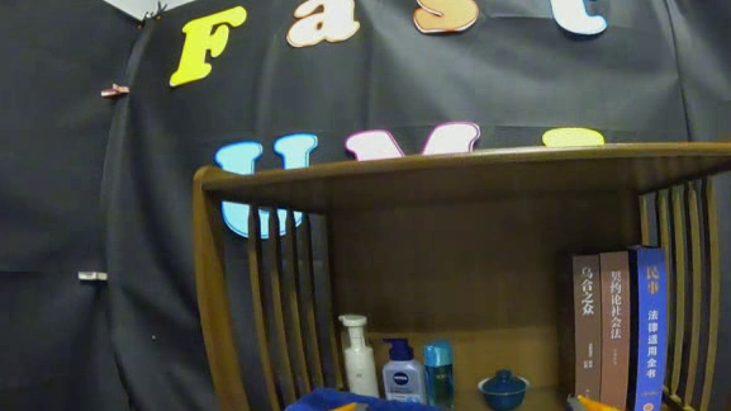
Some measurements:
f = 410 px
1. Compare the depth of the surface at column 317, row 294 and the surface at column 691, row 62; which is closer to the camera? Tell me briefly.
The surface at column 317, row 294 is closer.
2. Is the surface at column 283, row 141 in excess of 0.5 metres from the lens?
Yes
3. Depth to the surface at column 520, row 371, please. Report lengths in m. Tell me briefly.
0.635 metres or so.
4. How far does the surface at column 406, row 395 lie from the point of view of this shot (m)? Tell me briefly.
The surface at column 406, row 395 sits about 0.593 metres away.
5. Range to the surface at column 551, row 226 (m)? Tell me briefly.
Depth: 0.642 metres.
